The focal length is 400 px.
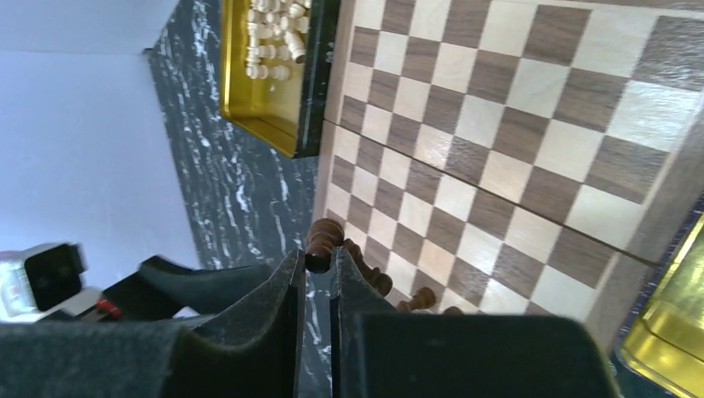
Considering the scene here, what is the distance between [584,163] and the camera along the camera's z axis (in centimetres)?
23.4

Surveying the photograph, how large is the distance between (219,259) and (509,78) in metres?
0.608

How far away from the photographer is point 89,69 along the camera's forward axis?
0.775 m

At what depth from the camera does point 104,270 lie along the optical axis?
2.404ft

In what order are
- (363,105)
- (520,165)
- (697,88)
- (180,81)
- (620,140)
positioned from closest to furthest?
(697,88), (620,140), (520,165), (363,105), (180,81)

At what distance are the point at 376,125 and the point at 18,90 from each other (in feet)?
2.377

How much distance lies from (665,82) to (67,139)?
0.872m

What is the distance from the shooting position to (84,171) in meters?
0.740

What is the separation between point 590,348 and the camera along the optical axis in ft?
0.108

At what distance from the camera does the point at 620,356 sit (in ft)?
0.687

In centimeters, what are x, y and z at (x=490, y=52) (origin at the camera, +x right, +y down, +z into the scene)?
(9.0, -9.5, 26.4)

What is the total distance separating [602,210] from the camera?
23.1 centimetres

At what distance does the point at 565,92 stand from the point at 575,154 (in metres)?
0.037

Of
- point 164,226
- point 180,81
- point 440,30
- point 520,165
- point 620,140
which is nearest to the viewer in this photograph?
point 620,140

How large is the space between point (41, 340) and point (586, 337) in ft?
0.149

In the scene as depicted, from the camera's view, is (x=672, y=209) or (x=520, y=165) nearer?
(x=672, y=209)

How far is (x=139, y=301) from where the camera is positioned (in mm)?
295

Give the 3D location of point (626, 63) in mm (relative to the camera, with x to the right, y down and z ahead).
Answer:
(143, -70, 212)

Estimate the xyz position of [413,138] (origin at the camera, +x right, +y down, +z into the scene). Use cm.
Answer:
(4.9, -4.8, 32.0)

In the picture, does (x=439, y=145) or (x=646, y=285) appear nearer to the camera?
(x=646, y=285)

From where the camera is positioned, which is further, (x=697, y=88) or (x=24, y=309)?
(x=24, y=309)

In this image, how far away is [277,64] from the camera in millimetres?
463

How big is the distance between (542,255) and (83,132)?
0.823m
